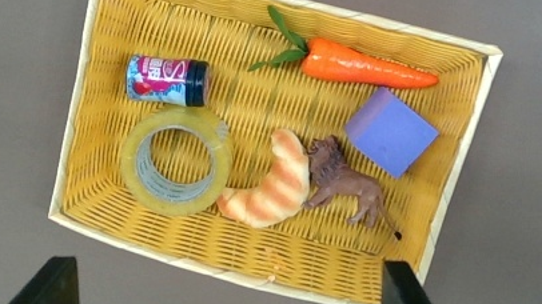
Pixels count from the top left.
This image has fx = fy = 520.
Q: Is the tape most distant from the right or left edge of the photo?
A: right
Q: If the goal is to get the tape nearer the photo's vertical midline, should I tap its left or right side?
A: left
